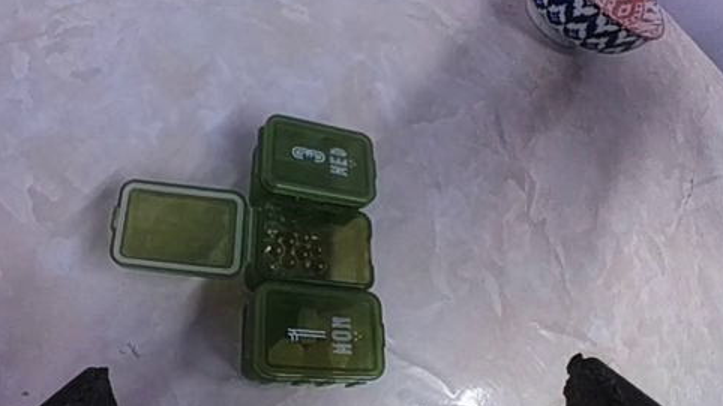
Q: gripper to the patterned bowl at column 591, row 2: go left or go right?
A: right
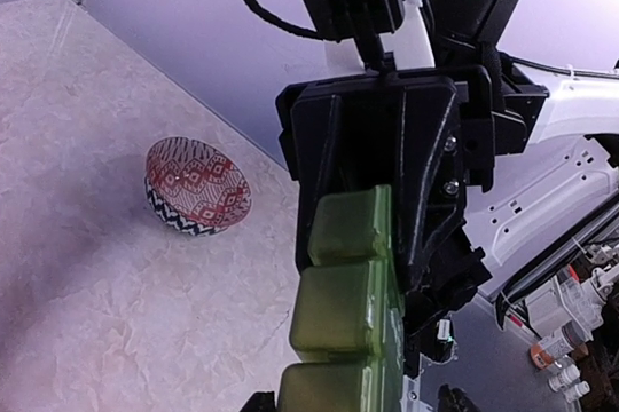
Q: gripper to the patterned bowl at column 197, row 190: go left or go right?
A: left
